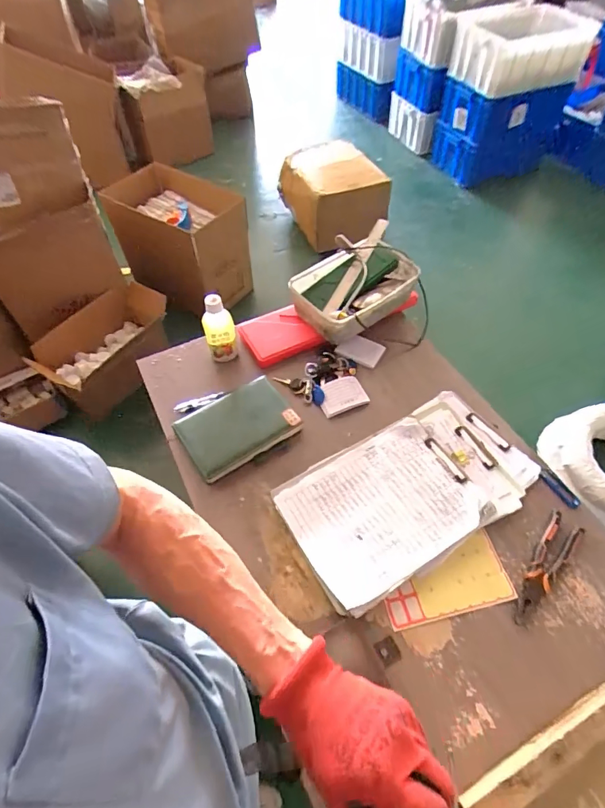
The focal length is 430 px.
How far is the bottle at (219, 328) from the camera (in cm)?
88.6
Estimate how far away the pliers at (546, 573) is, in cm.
67.0
